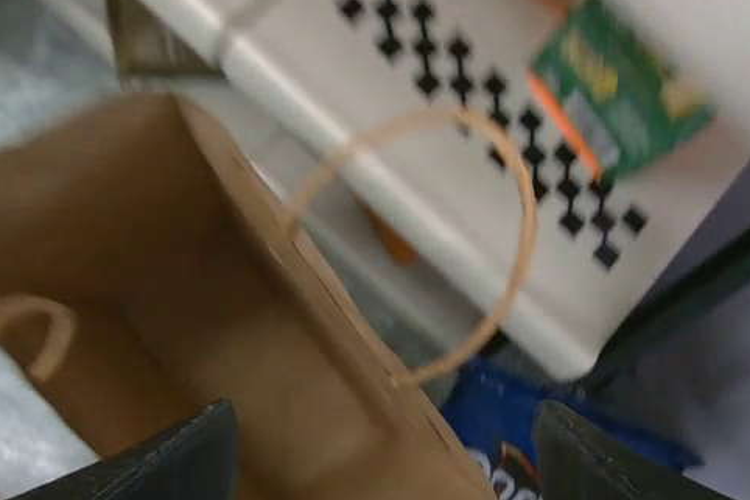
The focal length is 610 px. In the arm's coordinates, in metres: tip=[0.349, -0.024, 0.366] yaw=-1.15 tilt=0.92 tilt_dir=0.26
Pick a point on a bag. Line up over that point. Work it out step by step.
Bag: pixel (133, 217)
Where the gripper would land: (310, 369)
Error right in the picture ≈ -0.104 m
Error up in the picture ≈ 0.087 m
Picture right, in the arm's axes = (cos(yaw), sin(yaw)) = (cos(-1.15), sin(-1.15)) = (0.408, -0.913)
Picture up, in the arm's axes = (-sin(yaw), cos(yaw)) = (0.913, 0.408)
Move = error right · picture right + error up · picture up = -0.104 · (0.408, -0.913) + 0.087 · (0.913, 0.408) = (0.037, 0.130) m
Target = tip + move = (0.349, -0.024) + (0.037, 0.130) = (0.386, 0.106) m
Length of the move = √(0.037² + 0.130²) = 0.135 m
Already lined up (within 0.02 m)? 0.135 ≥ 0.02, so no
